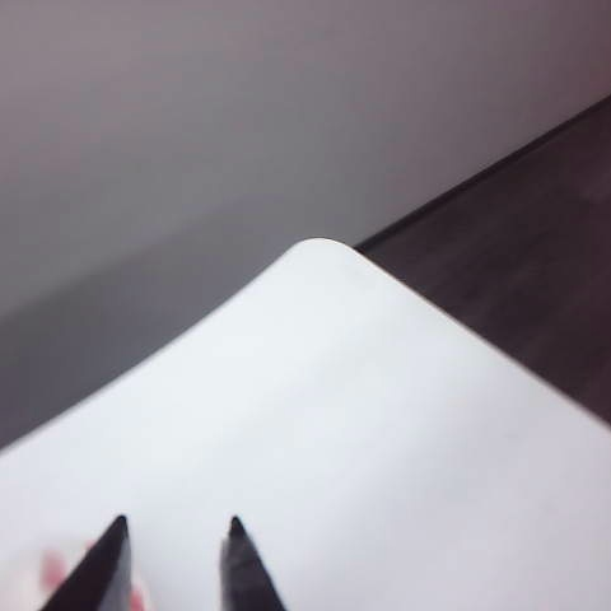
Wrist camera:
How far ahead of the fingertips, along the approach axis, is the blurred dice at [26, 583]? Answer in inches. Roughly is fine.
About 8 inches.
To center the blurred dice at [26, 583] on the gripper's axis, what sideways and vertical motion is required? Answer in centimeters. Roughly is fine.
Left by 14 centimeters and down by 28 centimeters.
